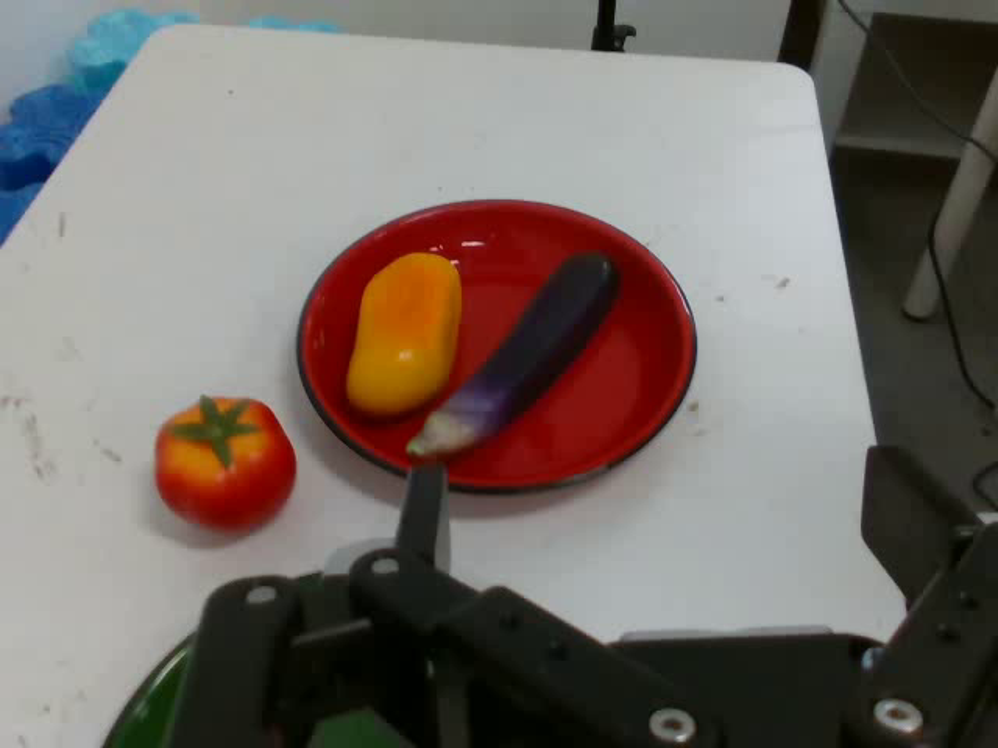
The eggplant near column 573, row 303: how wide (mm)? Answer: 38 mm
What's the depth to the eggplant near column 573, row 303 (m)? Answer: 0.574 m
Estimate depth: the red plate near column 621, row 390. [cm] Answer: 57.4 cm
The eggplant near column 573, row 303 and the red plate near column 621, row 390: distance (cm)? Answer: 6.1 cm
